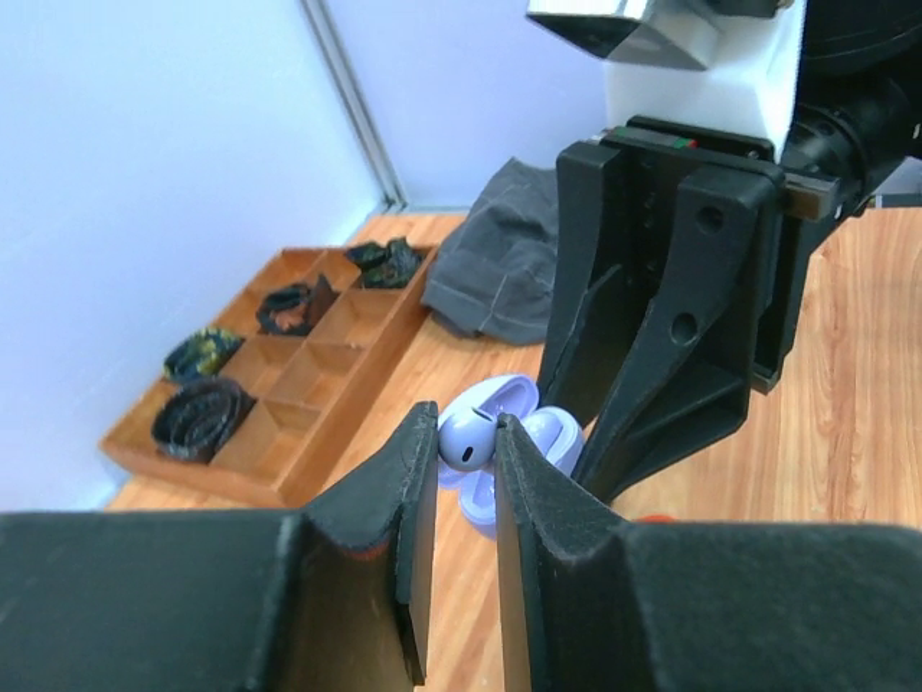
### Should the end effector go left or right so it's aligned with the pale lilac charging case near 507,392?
Right.

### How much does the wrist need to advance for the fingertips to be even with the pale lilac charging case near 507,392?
Still 2.6 centimeters.

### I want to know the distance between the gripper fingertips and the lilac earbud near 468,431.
Estimated at 0.8 centimeters.

